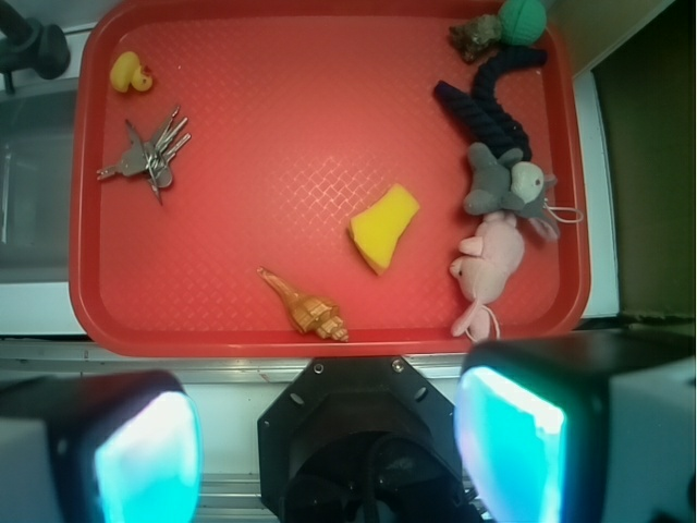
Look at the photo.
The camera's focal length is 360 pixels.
Q: Depth to point (21, 278), please. (in m)
A: 0.288 m.
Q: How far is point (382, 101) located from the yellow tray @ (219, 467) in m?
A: No yellow tray visible.
Q: Depth estimate for the red tray @ (83, 218), please. (in m)
A: 0.269 m.
Q: For this image, is the pink bunny less than 0.4 m away from the camera? (yes/no)
A: Yes.
